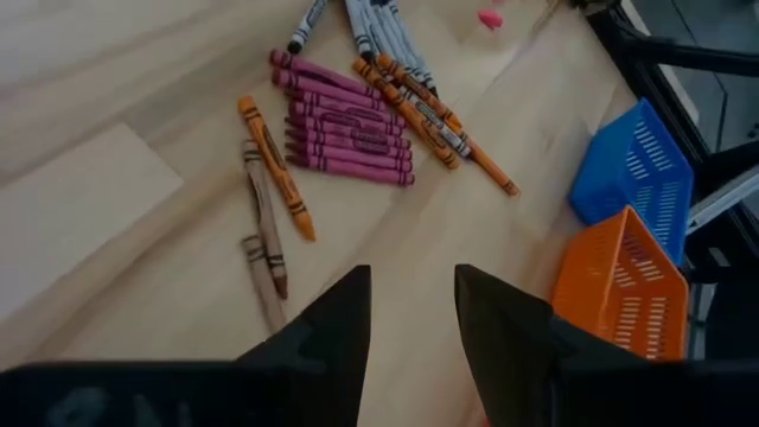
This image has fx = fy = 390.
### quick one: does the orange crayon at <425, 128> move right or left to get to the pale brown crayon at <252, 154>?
Left

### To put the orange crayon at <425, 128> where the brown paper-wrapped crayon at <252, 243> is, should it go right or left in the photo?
Left

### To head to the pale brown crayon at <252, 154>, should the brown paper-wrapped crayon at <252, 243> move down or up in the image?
Up

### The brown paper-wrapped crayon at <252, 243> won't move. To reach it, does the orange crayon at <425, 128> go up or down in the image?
Down

